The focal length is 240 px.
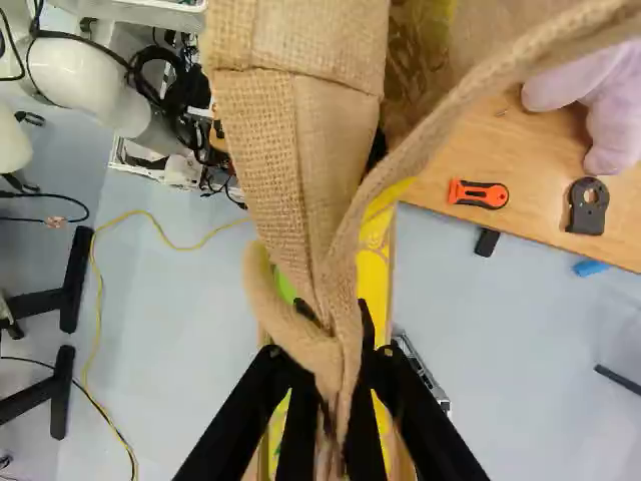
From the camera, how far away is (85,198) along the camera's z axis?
129.8cm

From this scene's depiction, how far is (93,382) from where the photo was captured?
1.323 metres

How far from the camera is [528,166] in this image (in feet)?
1.497

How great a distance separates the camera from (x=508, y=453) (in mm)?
1155

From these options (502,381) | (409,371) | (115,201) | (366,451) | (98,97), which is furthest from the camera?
(115,201)

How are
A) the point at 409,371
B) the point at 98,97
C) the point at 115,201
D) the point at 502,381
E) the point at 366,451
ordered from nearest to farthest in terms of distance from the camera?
the point at 366,451 < the point at 409,371 < the point at 98,97 < the point at 502,381 < the point at 115,201

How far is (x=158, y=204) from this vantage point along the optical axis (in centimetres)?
126.7

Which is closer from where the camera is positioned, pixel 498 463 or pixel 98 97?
pixel 98 97

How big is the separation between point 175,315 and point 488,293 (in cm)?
159.6

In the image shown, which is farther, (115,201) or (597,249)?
(115,201)

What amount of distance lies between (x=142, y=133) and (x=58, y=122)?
1.319 meters

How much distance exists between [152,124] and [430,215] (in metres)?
1.095

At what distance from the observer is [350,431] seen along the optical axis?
3.52 inches

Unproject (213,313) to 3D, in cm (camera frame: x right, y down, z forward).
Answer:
(-60.7, 33.3, 127.0)

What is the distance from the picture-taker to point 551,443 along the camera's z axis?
3.710ft

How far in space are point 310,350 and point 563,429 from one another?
5.791 ft

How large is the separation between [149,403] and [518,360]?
193.1 centimetres

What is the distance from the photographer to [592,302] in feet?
3.550

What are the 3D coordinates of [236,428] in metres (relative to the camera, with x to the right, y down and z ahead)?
(-0.035, 0.068, 0.091)

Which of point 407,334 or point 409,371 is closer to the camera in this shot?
point 409,371

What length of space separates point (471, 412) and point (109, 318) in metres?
1.966

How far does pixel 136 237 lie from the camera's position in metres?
1.283

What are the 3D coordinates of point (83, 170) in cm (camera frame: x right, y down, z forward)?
(-135.1, -44.0, 129.3)
